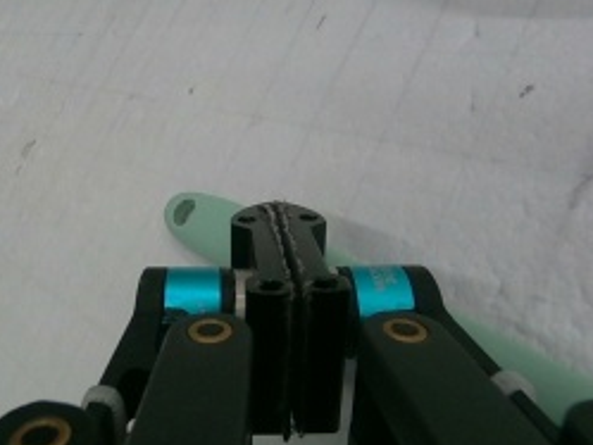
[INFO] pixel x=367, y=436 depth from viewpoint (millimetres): 73
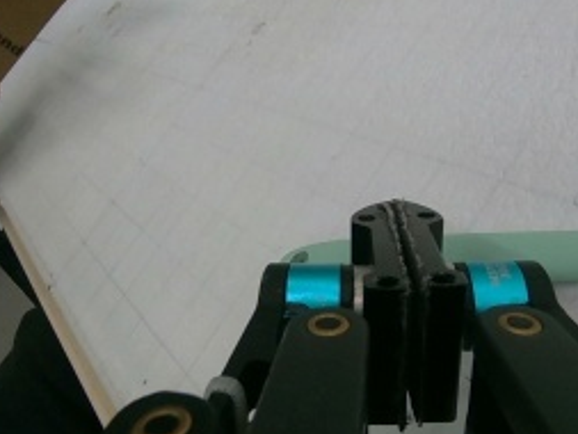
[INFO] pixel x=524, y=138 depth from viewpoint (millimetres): 126
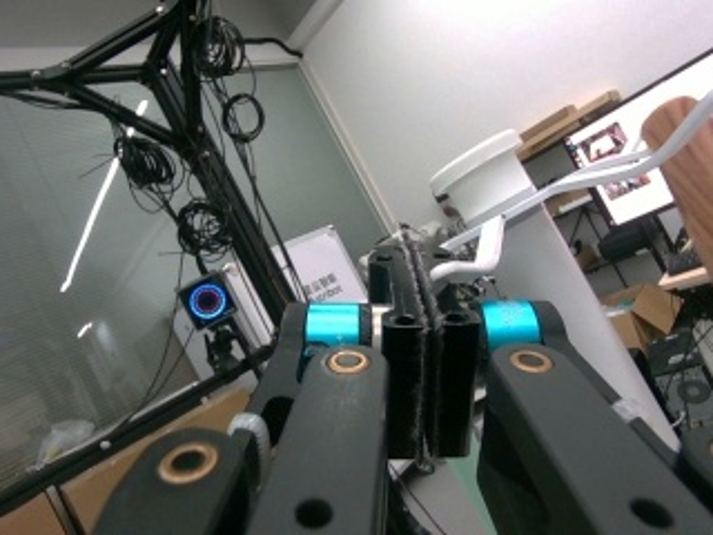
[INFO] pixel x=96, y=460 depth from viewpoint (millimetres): 1149
